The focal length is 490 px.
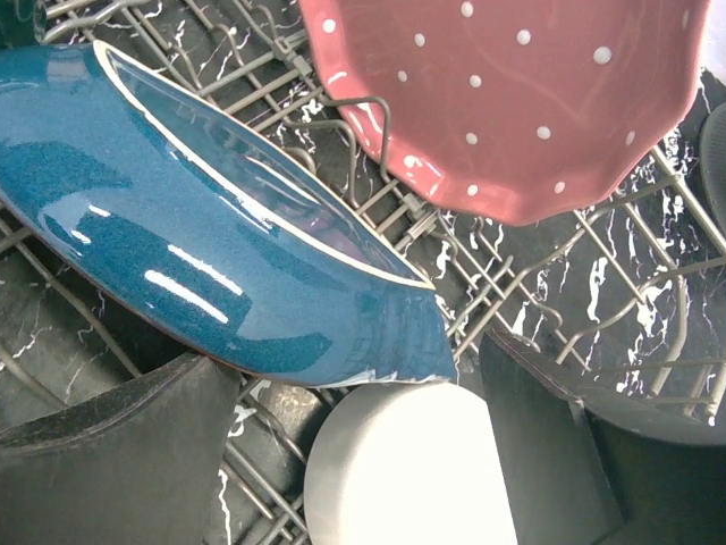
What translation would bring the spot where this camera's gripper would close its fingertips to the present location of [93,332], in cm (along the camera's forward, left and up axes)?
(7.1, 11.4, -0.8)

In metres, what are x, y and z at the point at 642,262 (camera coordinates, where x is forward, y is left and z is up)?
(0.386, -0.222, 0.008)

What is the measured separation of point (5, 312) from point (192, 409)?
0.154m

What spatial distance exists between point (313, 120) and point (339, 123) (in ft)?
0.051

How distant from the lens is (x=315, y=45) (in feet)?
0.898

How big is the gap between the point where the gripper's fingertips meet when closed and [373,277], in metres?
0.023

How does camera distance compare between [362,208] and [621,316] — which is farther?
[621,316]

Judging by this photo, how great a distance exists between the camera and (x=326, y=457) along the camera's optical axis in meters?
0.218

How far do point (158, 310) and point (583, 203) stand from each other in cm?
18.6

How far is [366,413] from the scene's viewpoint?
21.8 cm

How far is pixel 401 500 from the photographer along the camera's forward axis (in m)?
0.198

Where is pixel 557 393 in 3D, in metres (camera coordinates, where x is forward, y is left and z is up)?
(0.092, -0.037, -0.023)

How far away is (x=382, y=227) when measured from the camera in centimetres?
28.5

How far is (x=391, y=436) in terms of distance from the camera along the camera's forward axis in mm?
209

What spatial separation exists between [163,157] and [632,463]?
0.405 feet

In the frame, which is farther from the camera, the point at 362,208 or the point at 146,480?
the point at 362,208

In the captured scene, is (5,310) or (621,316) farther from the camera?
(621,316)

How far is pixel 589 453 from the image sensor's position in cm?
7.9

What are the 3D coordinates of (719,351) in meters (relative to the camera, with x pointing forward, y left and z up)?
(0.403, -0.298, -0.066)

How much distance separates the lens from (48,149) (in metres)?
0.123

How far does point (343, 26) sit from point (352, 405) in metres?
0.199

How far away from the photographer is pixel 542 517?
0.099 m

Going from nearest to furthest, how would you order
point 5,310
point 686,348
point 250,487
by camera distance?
point 5,310 → point 250,487 → point 686,348

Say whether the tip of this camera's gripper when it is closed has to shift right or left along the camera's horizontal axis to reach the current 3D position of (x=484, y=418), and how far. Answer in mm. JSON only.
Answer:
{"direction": "right", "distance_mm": 63}

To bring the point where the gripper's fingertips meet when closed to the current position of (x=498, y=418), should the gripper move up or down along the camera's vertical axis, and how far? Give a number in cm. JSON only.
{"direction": "down", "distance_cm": 2.0}

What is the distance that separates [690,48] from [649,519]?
0.162 meters

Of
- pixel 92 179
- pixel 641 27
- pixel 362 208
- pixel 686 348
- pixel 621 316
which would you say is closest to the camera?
pixel 92 179
